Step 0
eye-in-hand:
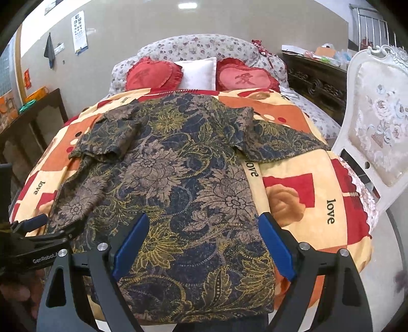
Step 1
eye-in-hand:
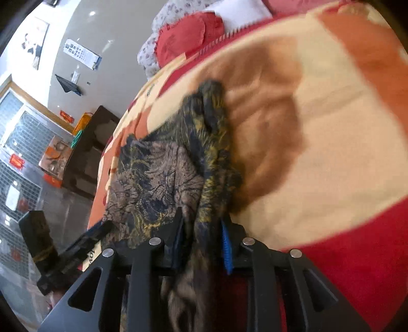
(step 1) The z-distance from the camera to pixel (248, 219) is 10.8 centimetres.
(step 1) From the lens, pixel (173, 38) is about 48.1 centimetres away.
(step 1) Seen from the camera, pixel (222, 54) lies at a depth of 15.6 centimetres.
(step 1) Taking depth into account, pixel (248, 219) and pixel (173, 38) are 72.9 centimetres apart.
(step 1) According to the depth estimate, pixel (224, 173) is 12.4 centimetres from the camera.
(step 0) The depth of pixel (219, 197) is 25.4 centimetres.
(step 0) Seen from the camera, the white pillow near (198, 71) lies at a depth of 81.9 centimetres.
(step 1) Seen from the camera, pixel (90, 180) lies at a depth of 121.8 centimetres.
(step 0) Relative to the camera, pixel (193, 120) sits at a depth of 38.9 centimetres.
